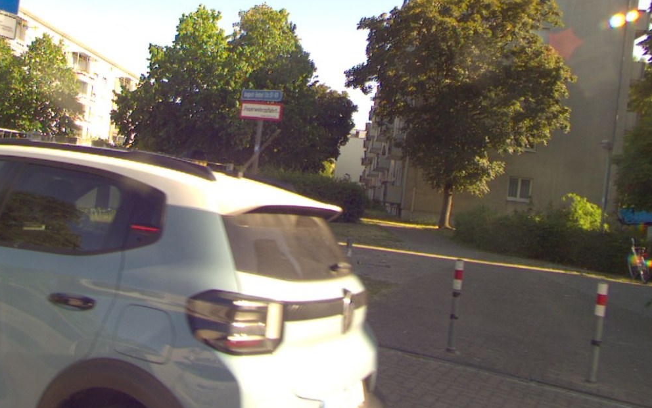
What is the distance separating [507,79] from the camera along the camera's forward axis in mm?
32193

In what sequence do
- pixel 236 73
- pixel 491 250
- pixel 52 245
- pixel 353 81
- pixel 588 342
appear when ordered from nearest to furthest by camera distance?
pixel 52 245 → pixel 588 342 → pixel 491 250 → pixel 236 73 → pixel 353 81

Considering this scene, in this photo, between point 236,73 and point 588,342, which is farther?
point 236,73

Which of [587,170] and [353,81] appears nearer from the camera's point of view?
[353,81]

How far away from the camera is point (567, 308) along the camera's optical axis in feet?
37.9

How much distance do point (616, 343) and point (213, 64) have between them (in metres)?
28.1

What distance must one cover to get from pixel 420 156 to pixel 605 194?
11.3 m

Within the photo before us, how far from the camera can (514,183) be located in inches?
1562

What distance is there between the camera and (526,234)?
857 inches

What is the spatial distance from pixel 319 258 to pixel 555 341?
21.3ft

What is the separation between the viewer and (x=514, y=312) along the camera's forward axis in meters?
10.5

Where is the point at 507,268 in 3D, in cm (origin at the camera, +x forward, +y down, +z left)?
(1738, 155, -443)

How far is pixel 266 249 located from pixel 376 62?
31.2 metres

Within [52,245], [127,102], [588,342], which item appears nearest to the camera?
[52,245]

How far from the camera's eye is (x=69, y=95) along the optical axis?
40657 mm

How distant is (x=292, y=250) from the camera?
2.76 meters

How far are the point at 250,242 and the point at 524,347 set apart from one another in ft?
20.1

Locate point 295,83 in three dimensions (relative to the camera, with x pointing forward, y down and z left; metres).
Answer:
(33.23, -5.95, 1.63)

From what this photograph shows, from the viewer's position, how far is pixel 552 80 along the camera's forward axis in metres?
31.7

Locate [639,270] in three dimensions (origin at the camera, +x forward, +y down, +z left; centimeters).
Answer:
(1866, 163, -802)

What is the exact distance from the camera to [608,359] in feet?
26.2

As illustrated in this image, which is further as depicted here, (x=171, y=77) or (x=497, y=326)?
(x=171, y=77)

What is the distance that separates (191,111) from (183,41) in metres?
4.93
